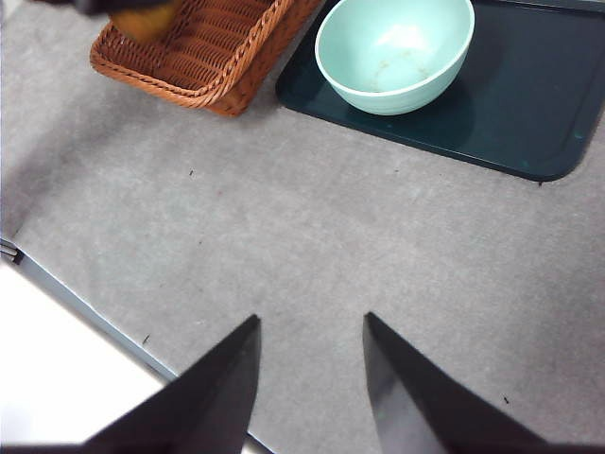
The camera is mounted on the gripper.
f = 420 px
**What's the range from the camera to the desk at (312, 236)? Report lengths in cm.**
around 34.7 cm

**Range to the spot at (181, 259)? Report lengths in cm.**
around 37.9 cm

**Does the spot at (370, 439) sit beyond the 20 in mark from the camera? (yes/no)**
no

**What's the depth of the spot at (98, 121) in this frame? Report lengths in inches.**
around 19.3 in

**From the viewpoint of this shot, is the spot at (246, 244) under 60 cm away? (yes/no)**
yes

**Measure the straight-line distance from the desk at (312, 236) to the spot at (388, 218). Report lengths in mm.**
around 63 mm

